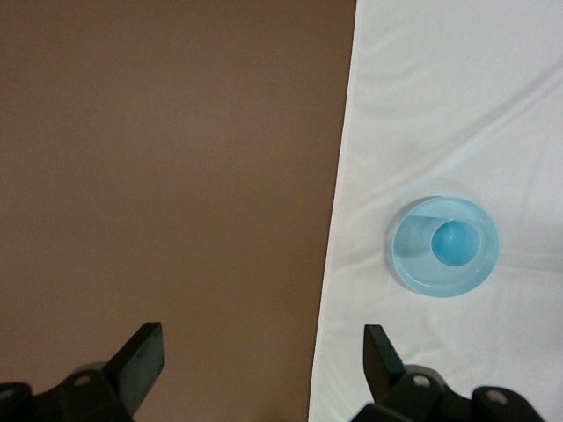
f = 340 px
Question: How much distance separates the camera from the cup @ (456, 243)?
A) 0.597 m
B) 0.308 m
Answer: A) 0.597 m

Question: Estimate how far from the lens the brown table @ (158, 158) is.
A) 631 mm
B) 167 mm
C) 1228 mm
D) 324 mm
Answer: A) 631 mm

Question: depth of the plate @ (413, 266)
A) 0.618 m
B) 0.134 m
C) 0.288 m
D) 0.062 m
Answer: A) 0.618 m

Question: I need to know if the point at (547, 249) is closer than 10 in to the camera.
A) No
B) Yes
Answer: A) No

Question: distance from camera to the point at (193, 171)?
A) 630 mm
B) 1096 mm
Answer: A) 630 mm

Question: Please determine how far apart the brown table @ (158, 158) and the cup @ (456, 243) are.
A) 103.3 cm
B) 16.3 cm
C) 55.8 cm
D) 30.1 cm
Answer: C) 55.8 cm

